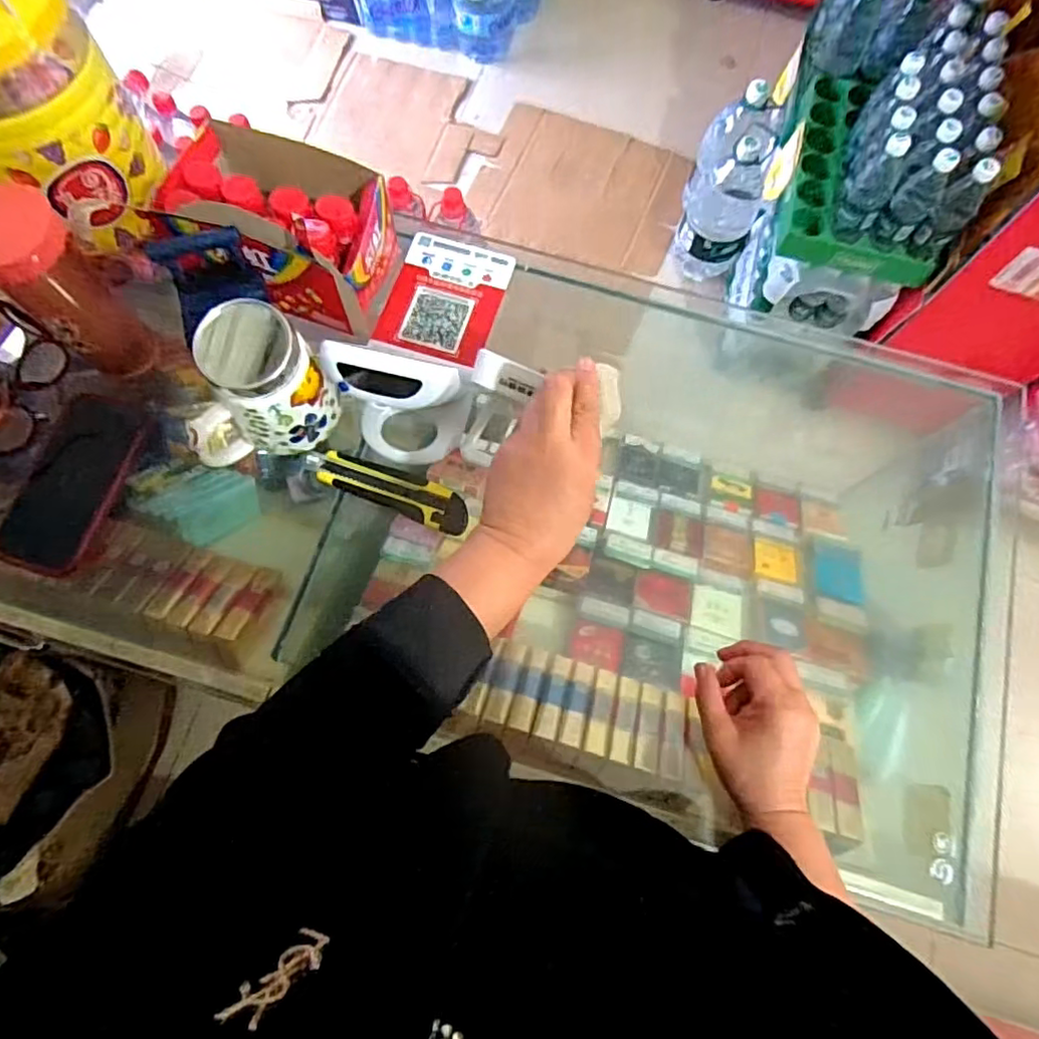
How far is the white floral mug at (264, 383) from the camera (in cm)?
51.1
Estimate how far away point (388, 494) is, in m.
0.553
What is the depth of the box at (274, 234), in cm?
57.3
